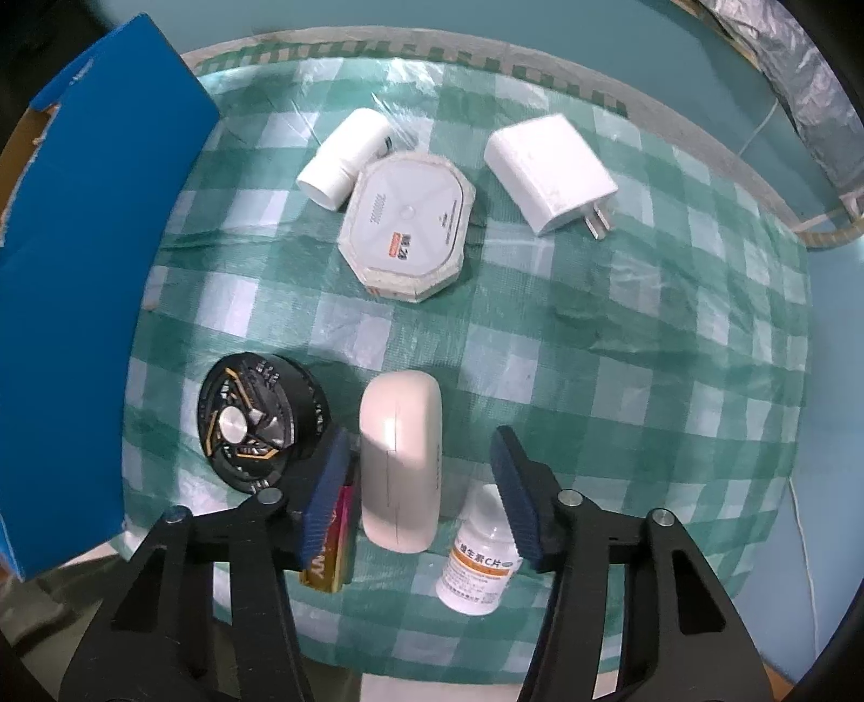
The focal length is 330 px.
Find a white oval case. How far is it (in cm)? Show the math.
Position in the image: (400, 459)
Opposite edges: (360, 462), (441, 462)
Size in pixels = 441 - 360 = 81 px
Actual size ≈ 2.9 cm
Distance = focal length · actual size / size in pixels = 330 · 2.9 / 81 = 11.8 cm
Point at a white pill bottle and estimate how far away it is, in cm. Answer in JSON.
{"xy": [478, 562], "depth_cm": 11.3}
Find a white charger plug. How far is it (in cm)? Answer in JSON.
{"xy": [548, 170], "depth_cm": 12.6}
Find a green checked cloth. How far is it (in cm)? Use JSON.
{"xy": [594, 351], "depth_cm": 14.8}
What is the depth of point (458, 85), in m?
0.156
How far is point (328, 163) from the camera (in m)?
0.131
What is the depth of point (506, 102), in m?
0.155
